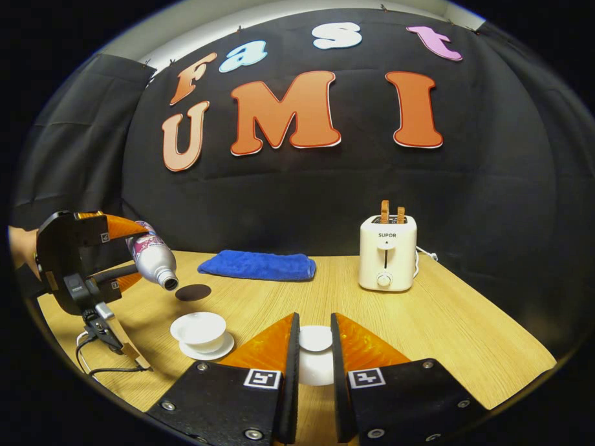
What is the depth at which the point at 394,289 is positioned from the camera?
1.247ft

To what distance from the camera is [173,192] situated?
756 millimetres

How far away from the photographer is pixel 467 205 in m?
0.453

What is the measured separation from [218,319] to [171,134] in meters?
0.877

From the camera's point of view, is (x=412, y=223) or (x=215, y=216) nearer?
(x=412, y=223)

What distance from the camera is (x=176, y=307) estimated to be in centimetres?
36.9

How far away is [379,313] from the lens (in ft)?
1.050

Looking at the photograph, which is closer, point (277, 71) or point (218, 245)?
point (277, 71)

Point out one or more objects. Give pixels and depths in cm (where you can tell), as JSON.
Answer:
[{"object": "bottle", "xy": [154, 258]}, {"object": "wooden table", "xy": [446, 329], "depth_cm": 22.0}, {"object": "white teacup lid", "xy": [315, 339]}, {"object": "folded blue towel", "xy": [257, 266], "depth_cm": 58.2}, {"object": "coaster", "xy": [193, 292], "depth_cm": 45.1}, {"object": "open white teacup", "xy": [198, 327], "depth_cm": 22.8}]

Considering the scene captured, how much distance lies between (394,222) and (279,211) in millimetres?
361

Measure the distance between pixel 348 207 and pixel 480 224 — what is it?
43.4 cm

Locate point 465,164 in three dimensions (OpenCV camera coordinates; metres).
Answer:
(0.474, -0.193, 0.417)

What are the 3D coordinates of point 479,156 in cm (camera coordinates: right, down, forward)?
(51.9, -22.5, 38.8)

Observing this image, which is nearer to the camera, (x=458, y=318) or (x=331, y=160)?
(x=458, y=318)

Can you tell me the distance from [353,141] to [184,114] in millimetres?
717

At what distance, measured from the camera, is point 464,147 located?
0.403 metres

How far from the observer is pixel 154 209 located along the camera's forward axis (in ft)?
2.653

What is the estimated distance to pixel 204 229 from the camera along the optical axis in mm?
762
